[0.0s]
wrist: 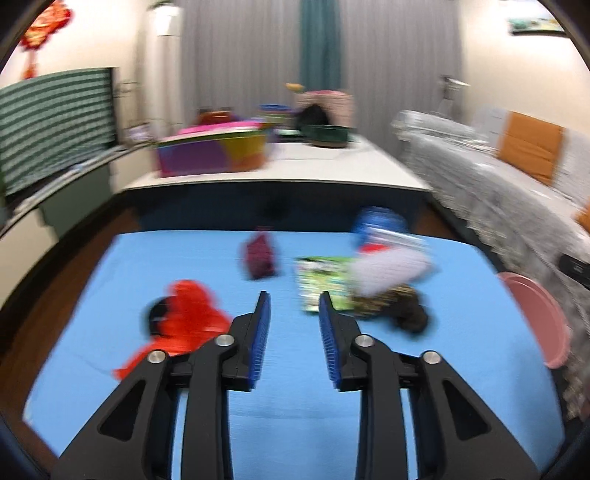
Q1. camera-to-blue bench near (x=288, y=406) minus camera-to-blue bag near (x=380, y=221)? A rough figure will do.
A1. about -17 centimetres

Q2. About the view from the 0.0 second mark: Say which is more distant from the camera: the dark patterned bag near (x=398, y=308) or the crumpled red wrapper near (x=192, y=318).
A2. the dark patterned bag

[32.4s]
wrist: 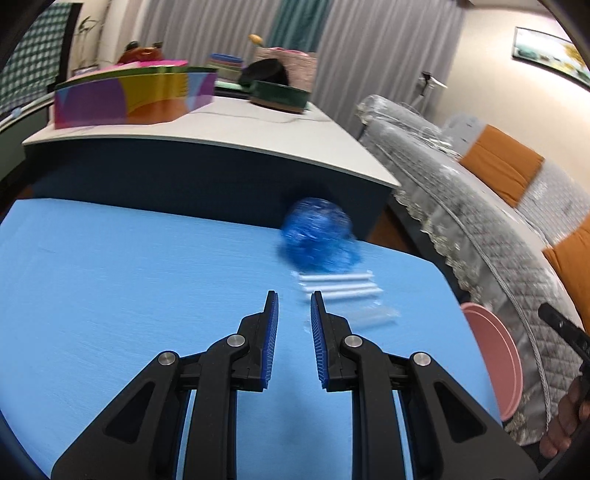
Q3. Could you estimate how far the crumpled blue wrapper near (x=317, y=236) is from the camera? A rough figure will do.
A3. about 23 centimetres

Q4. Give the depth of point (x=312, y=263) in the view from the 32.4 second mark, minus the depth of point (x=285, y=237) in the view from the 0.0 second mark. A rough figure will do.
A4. -15 centimetres

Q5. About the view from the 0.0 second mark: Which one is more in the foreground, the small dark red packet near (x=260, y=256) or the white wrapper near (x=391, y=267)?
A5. the white wrapper

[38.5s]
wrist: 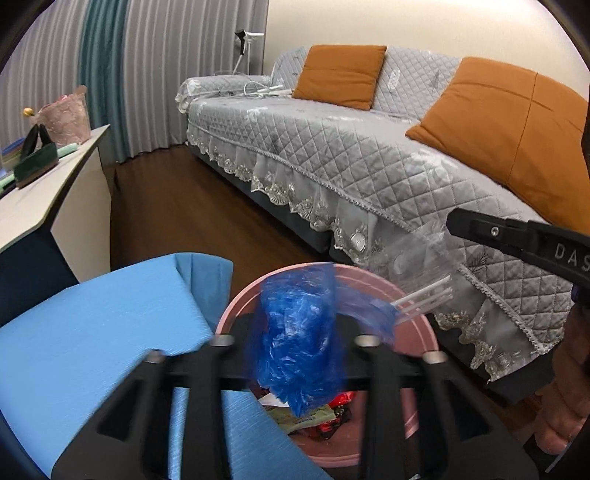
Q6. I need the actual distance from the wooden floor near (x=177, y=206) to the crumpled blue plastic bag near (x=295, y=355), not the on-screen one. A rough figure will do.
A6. about 100 centimetres

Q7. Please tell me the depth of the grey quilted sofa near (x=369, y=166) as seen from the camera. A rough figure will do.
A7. about 41 centimetres

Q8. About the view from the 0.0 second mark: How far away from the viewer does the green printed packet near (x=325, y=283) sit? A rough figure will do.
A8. about 27 centimetres

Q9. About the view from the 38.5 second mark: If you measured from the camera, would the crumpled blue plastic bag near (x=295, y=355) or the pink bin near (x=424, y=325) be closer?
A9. the crumpled blue plastic bag

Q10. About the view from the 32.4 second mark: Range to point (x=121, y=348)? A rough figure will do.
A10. about 12 centimetres

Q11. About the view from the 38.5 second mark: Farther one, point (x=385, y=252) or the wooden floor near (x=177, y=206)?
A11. the wooden floor near (x=177, y=206)

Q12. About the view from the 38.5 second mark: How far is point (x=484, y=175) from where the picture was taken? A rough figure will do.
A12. about 30 centimetres

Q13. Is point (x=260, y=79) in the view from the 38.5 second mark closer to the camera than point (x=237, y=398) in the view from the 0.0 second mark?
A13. no

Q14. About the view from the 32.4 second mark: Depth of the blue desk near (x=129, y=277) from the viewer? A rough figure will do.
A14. about 17 centimetres

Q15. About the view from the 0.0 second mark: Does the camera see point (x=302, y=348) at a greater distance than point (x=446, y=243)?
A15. no

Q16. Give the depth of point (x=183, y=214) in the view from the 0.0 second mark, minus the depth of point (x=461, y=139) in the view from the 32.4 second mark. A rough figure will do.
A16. -84 centimetres

